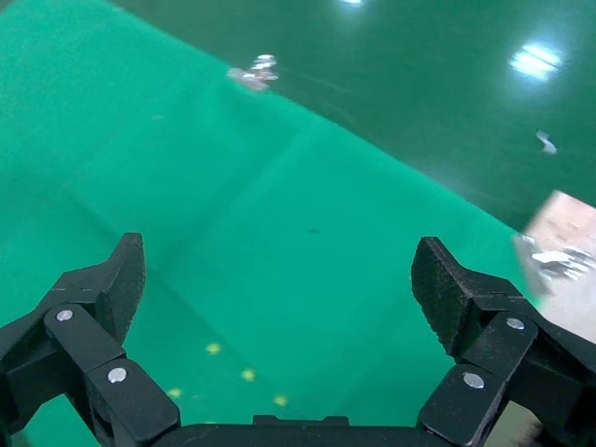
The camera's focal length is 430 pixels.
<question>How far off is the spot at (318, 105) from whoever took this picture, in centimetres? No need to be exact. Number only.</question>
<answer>64</answer>
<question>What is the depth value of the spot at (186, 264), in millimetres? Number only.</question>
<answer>575</answer>
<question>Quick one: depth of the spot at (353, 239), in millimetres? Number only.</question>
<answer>546</answer>
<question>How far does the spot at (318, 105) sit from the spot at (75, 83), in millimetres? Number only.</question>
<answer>479</answer>
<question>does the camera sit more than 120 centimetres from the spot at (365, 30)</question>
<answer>no</answer>
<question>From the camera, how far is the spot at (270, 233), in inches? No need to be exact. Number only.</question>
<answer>22</answer>
